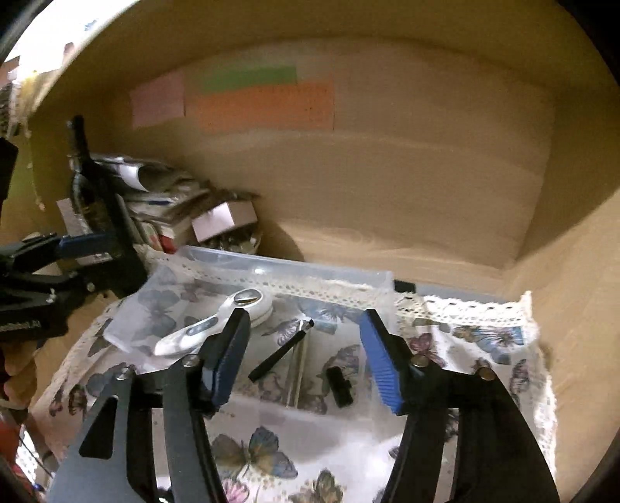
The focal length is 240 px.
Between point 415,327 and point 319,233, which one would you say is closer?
point 415,327

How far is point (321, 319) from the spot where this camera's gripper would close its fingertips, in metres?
0.161

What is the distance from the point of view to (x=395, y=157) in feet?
0.877

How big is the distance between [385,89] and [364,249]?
0.232 metres

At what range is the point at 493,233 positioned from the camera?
271 mm

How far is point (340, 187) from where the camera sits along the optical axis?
0.314m

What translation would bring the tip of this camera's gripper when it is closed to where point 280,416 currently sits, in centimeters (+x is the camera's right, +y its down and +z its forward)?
(-2.4, 11.1, 5.5)

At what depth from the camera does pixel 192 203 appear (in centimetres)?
31.4

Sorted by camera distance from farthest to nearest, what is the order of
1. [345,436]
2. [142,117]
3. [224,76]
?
[142,117]
[224,76]
[345,436]

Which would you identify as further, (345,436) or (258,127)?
(258,127)

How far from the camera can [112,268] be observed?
10.62 inches

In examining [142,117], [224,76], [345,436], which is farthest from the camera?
[142,117]

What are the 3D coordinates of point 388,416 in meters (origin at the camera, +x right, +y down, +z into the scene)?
(0.078, 0.151, 0.178)

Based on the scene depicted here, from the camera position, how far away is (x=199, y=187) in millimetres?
344

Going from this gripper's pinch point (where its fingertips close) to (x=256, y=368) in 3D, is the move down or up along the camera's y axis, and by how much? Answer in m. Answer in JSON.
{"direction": "down", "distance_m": 0.079}

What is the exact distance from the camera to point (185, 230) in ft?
1.053

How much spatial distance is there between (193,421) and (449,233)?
0.354 meters

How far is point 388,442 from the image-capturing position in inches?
6.14

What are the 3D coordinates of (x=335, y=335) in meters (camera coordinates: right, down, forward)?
(0.035, 0.090, 0.264)

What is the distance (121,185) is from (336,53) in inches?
13.52

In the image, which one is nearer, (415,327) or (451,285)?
(415,327)

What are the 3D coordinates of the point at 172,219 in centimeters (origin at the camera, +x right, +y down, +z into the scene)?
(-18.4, -5.2, 29.5)

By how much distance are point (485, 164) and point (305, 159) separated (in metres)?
0.246

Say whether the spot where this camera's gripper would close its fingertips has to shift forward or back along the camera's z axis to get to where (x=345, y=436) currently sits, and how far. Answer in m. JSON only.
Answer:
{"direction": "forward", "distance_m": 0.037}

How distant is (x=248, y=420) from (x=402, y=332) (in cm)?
19.6

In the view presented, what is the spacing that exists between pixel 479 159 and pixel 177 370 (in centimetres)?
35.2

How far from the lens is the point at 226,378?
7.4 cm
